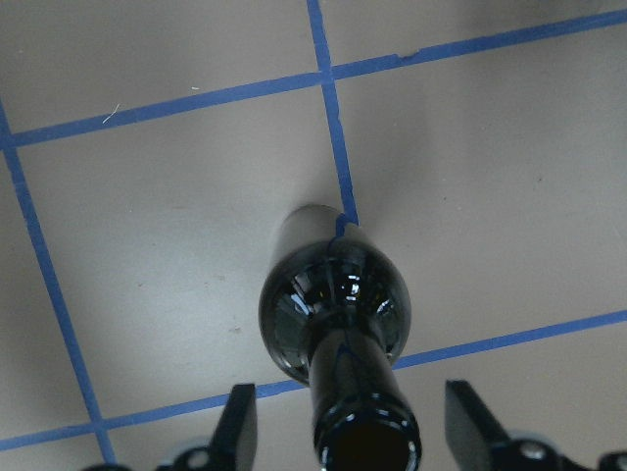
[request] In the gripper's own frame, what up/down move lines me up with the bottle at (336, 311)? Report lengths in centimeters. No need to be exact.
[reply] up 3 cm
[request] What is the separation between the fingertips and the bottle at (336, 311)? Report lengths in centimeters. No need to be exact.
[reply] 4 cm
